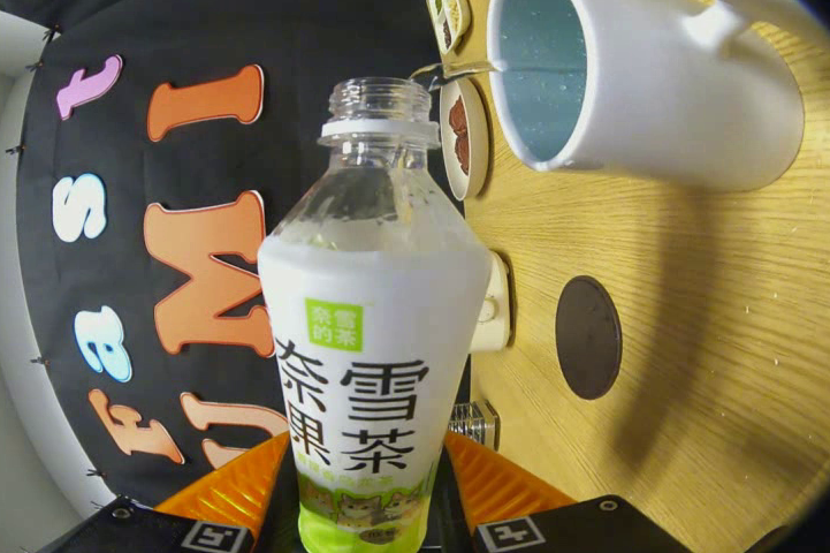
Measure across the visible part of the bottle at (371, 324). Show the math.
True size ~ 5.1 cm
Endpoints: (274, 339), (481, 308)
Size in pixels = sqrt((481 - 274)**2 + (339 - 308)**2) = 209 px
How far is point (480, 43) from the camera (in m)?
0.399
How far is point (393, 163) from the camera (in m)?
0.088
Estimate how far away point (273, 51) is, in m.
0.638
